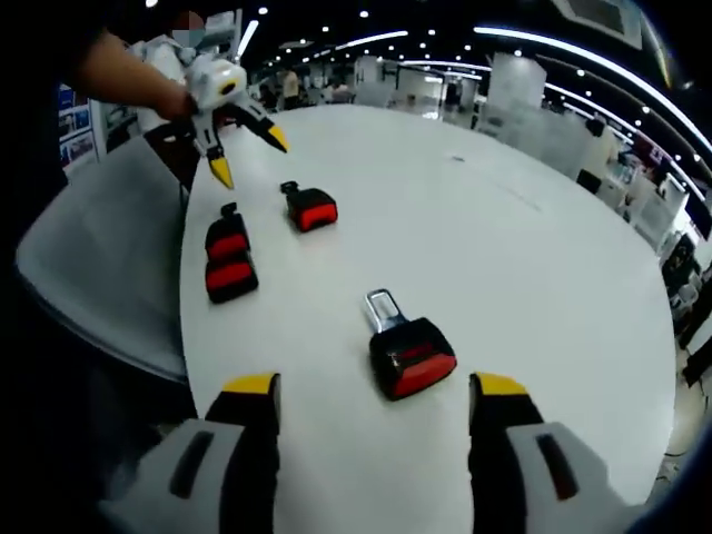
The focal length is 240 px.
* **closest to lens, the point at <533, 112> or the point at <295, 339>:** the point at <295, 339>
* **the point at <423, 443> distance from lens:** 12.2 centimeters
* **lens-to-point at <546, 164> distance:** 71.7 centimeters
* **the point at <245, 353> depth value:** 16.5 centimeters
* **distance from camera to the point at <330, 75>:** 410.7 centimeters
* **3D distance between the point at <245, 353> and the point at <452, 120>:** 574.8 centimeters
